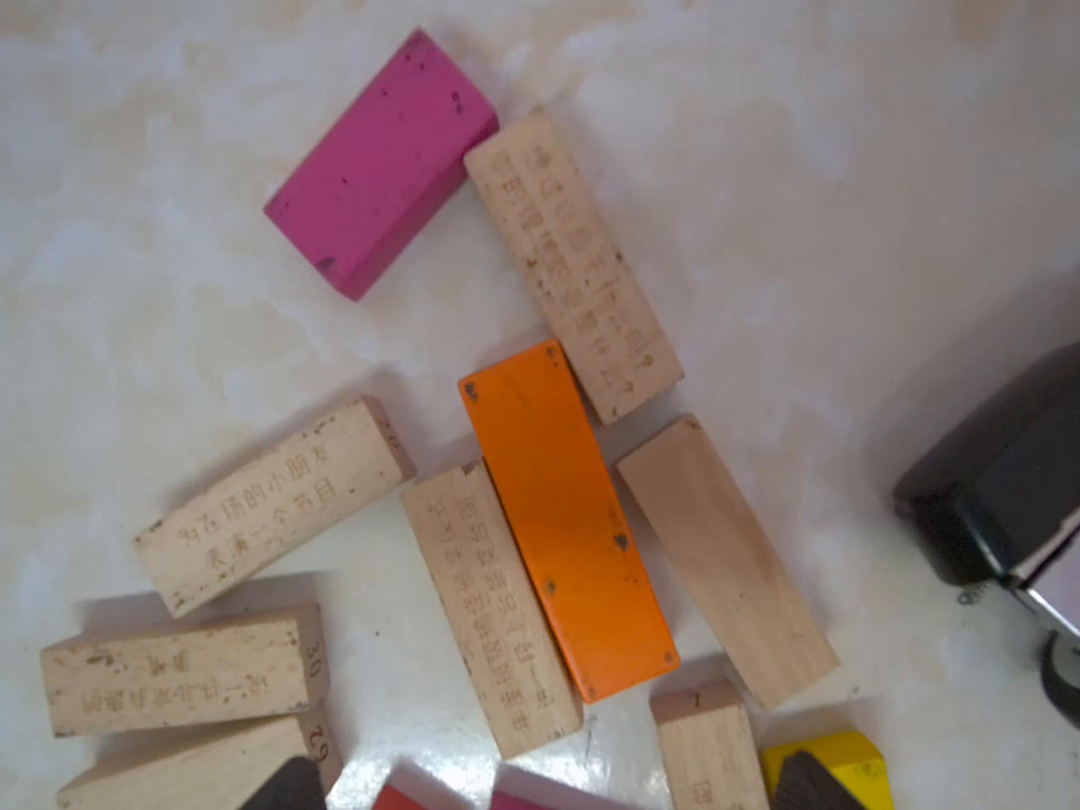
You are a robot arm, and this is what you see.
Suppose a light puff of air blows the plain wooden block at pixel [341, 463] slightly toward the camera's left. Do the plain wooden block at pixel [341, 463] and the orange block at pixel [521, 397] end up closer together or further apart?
further apart
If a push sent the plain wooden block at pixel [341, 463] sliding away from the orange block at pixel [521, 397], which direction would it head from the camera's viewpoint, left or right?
left
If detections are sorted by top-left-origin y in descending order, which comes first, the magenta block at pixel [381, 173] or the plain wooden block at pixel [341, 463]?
the plain wooden block
